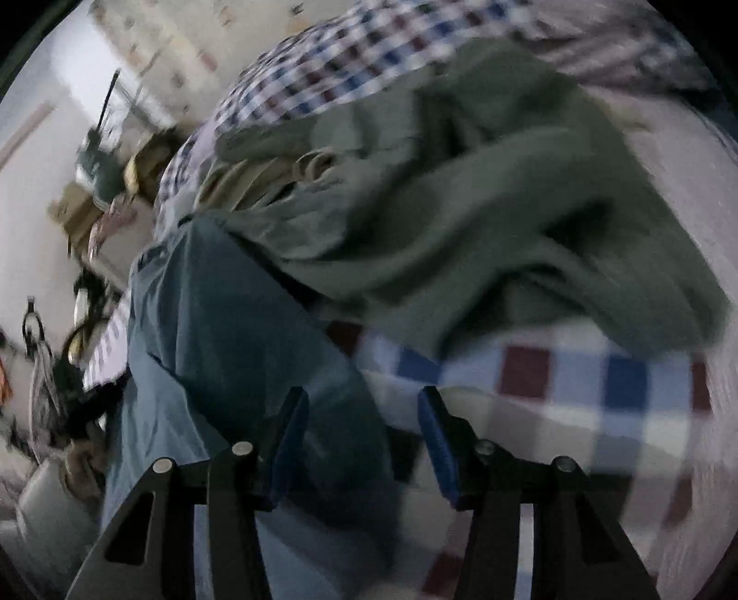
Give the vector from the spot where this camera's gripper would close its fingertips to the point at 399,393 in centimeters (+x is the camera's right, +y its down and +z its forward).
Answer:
(1.5, -0.2, 0.1)

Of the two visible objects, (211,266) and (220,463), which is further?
(211,266)

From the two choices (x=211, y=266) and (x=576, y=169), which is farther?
(x=211, y=266)

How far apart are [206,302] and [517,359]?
6.24 inches

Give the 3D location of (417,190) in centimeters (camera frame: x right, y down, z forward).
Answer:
(2.4, -5.8, 11.7)

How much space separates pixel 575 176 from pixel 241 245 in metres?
0.176

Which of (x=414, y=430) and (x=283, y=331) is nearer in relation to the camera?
(x=414, y=430)

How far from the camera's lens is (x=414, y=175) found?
123mm

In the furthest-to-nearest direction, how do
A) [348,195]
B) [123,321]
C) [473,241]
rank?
[123,321] > [348,195] > [473,241]

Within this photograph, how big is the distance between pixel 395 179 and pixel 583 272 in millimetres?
90

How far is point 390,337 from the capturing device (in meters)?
0.137

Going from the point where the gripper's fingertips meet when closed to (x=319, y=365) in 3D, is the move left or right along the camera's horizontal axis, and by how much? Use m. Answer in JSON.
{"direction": "left", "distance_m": 0.024}

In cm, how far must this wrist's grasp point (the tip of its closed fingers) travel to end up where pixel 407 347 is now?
3.2

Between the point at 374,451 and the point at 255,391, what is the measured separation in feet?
0.230

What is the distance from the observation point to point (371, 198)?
119mm

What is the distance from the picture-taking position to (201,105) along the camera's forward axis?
0.880m

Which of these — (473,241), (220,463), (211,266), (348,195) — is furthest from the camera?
(211,266)

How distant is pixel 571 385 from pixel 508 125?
13.6 centimetres

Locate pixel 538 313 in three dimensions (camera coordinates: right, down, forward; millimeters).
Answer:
(73, -3, 104)

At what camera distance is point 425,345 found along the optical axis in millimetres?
122

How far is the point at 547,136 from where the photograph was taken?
78mm

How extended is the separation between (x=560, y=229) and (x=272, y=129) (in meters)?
0.350

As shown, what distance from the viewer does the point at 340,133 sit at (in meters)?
0.231

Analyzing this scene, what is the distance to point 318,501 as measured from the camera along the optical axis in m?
0.112

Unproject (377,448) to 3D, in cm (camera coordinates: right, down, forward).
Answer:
(0.6, 5.8, 12.0)

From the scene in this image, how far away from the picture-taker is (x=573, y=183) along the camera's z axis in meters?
0.077

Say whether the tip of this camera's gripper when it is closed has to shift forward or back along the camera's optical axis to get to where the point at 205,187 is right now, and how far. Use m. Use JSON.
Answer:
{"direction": "forward", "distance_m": 0.174}
